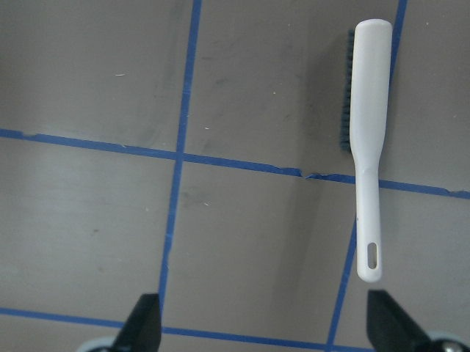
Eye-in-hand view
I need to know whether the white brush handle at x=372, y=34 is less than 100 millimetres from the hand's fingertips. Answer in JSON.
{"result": false}
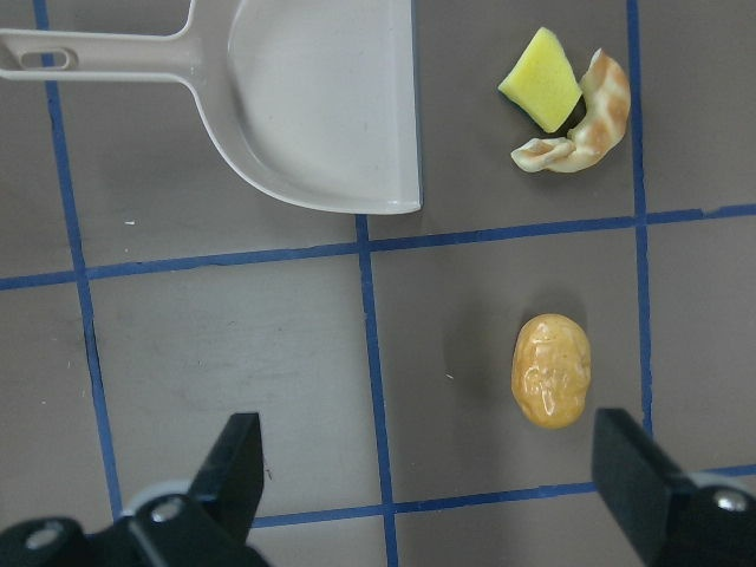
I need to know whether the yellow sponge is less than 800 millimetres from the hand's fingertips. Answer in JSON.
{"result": true}
